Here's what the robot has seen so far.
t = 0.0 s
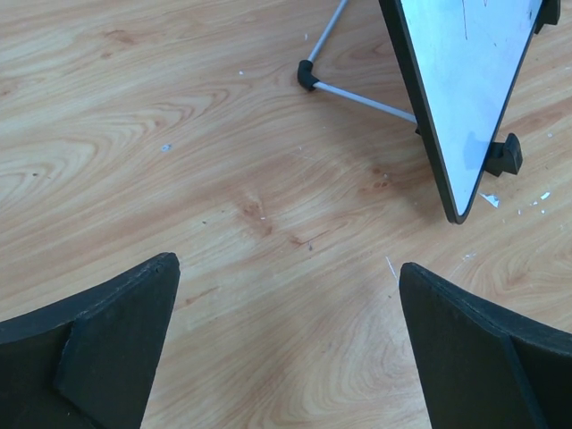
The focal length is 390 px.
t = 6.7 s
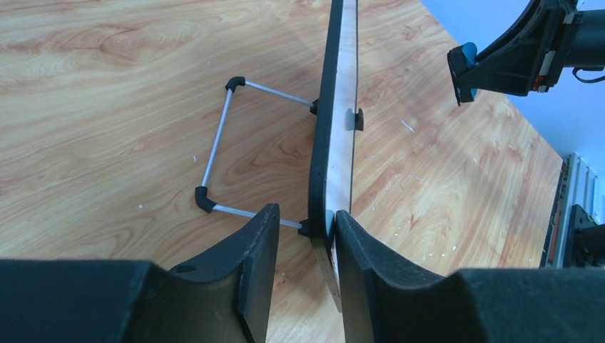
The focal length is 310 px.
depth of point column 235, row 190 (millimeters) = 295
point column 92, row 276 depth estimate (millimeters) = 33
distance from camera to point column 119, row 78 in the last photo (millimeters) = 289
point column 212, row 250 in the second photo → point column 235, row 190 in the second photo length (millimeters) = 210
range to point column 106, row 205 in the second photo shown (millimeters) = 239
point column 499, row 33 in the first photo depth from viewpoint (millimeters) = 230
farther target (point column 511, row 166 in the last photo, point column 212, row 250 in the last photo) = point column 511, row 166 in the last photo
